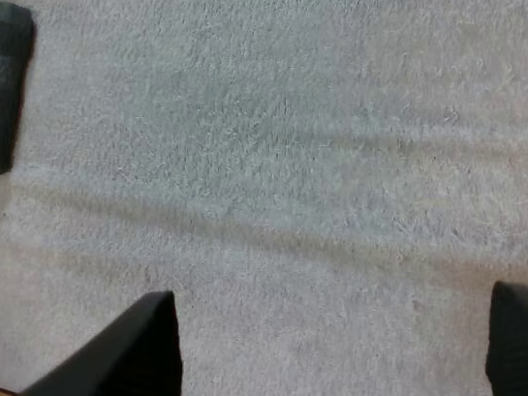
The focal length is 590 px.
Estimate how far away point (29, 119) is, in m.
0.529
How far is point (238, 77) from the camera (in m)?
0.456
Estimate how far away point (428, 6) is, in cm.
40.7
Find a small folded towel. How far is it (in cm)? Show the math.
Position in the image: (2, 87)
Opposite edges: (7, 2), (7, 171)
Apparent span = 171 − 2 = 169 px
True span ≈ 15.7 cm
Distance = focal length × true span / apparent span = 590 × 15.7 / 169 = 54.8 cm
